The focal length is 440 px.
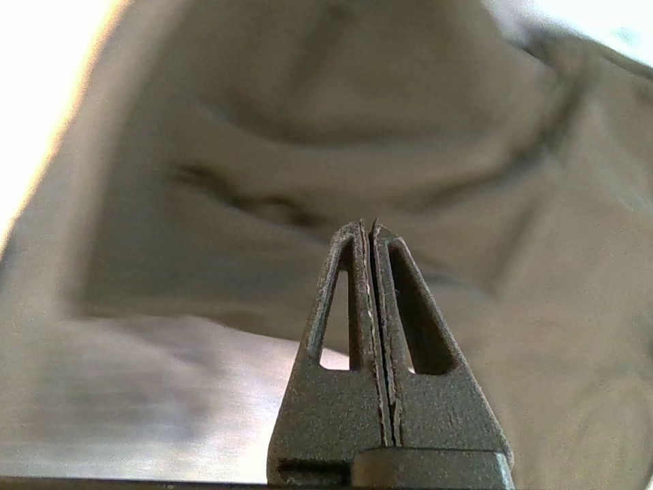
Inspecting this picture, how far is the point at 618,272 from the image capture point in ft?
1.112

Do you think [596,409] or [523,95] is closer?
[523,95]

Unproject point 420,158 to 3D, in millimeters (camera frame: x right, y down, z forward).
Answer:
(37, -35, 178)

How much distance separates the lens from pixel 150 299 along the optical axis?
0.148m

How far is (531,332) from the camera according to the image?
0.282m

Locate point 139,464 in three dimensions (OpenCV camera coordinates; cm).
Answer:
(-7.4, 8.7, 17.3)

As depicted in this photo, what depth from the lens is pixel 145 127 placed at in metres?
0.154

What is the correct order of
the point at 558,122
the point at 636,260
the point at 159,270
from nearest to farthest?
the point at 159,270, the point at 558,122, the point at 636,260

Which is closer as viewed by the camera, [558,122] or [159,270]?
[159,270]

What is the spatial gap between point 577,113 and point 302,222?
0.172 m

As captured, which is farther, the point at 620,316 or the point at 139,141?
the point at 620,316

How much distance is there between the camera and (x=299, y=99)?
0.531 feet

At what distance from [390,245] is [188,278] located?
0.074 meters

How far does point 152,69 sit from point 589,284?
309 mm

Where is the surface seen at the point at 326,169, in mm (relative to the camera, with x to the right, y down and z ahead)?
(0, -28, 163)

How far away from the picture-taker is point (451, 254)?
0.205 meters

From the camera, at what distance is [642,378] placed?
1.424ft

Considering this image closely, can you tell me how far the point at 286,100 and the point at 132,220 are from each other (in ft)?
0.226

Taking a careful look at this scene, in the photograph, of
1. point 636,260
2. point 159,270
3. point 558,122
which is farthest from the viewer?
point 636,260

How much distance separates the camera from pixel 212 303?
149 mm

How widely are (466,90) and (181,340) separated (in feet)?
0.480

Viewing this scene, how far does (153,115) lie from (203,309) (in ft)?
0.228

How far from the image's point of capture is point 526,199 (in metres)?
0.223
